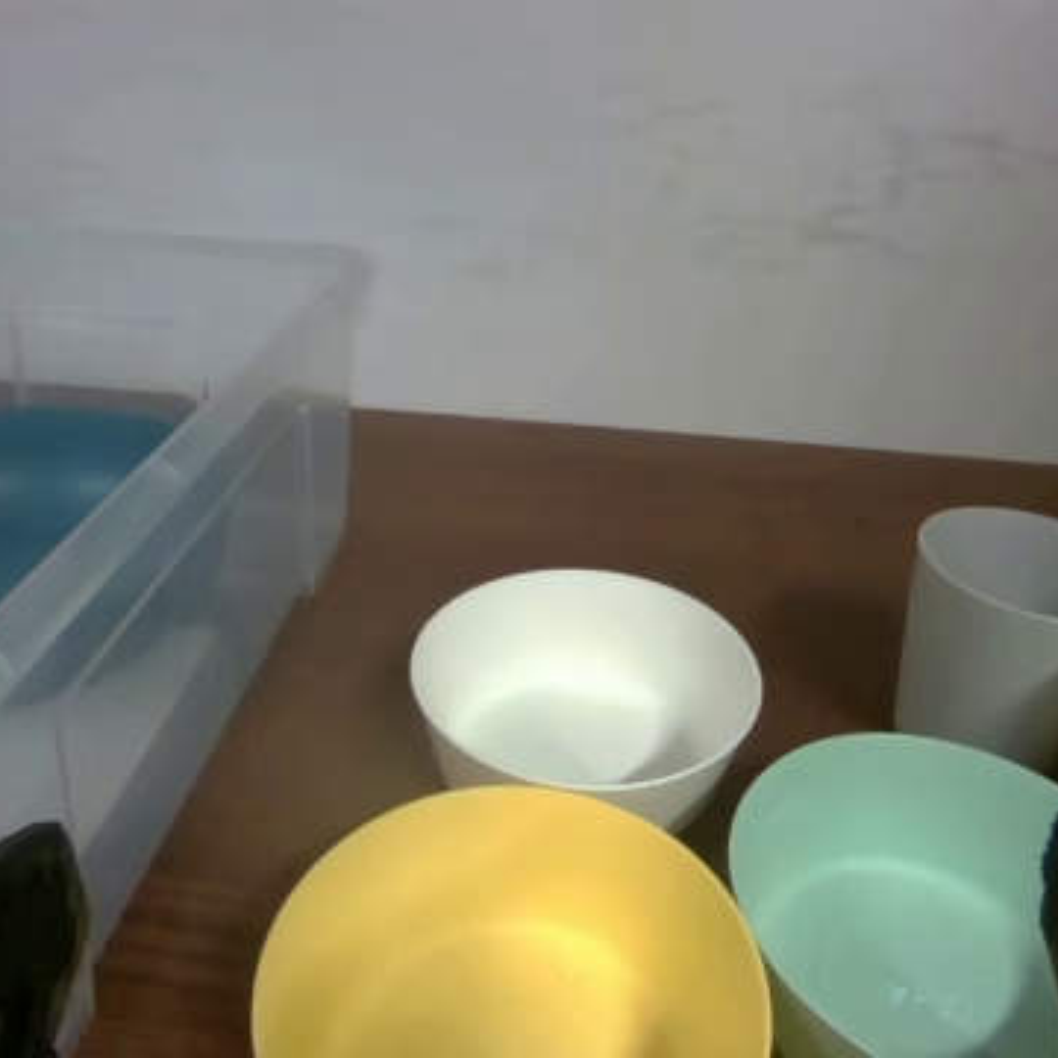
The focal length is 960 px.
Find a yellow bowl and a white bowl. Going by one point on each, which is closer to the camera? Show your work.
Yellow bowl: at (506, 927), depth ≈ 27.9 cm
White bowl: at (586, 677), depth ≈ 38.0 cm
Comparison: 27.9 < 38.0
Closer to the camera: yellow bowl
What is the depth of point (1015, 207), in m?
0.534
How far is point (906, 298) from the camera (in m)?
0.564
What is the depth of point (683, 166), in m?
0.541
